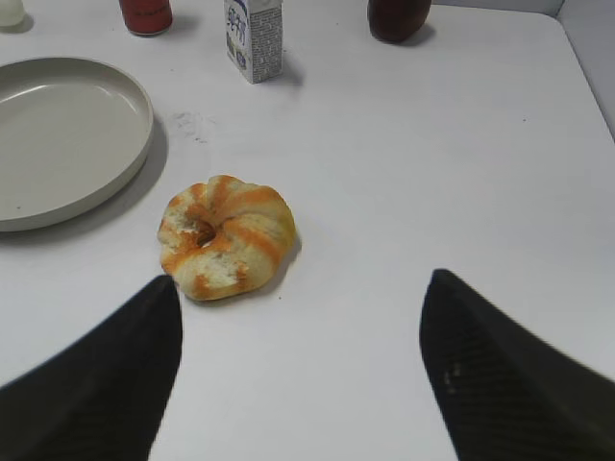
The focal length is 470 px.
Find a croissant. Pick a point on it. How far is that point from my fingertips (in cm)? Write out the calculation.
Where the fingertips would meet: pixel (305, 311), depth ≈ 12.1 cm
Croissant: pixel (228, 237), depth ≈ 33.6 cm
Forward = object depth − fingertip depth = 33.6 − 12.1 = 21.5 cm
Right of the fingertips ≈ -5.7 cm
Down from the fingertips ≈ -0.8 cm
Total distance = √(forward² + right² + down²) = √(21.5² + (-5.7)² + (-0.8)²) = 22.3 cm
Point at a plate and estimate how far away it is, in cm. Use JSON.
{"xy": [126, 96], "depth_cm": 47.1}
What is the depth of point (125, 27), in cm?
56.3
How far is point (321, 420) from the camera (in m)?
0.30
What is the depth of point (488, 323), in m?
0.09
